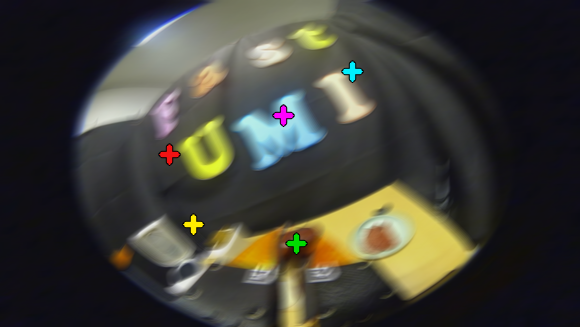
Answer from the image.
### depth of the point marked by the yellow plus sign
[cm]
Approximately 82.1 cm.

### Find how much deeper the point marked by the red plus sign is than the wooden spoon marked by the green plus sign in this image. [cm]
Approximately 65.7 cm.

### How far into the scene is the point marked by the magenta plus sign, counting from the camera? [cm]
Approximately 68.6 cm.

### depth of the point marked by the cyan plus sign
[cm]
Approximately 60.2 cm.

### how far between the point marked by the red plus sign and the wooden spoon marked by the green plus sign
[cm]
Approximately 107.6 cm.

